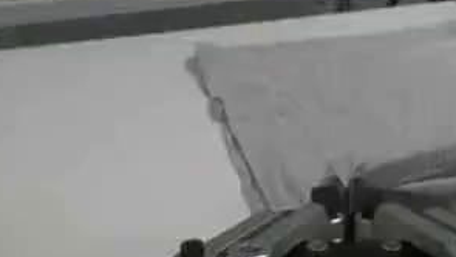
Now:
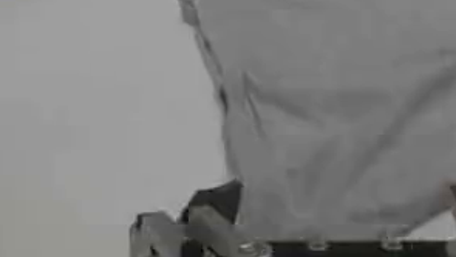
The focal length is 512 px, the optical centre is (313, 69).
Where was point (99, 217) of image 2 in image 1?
out of view
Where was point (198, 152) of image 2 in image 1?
out of view
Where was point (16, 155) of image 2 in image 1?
out of view
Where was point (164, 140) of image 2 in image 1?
out of view
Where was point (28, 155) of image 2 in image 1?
out of view
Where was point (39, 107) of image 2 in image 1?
out of view
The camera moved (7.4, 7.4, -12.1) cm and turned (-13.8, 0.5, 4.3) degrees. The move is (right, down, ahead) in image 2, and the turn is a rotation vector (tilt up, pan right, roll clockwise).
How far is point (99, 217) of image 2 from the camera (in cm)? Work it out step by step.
In image 1: out of view, so can't triangulate
Depth ≈ 26.2 cm
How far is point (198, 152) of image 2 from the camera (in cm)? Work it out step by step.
In image 1: out of view, so can't triangulate
Depth ≈ 29.4 cm
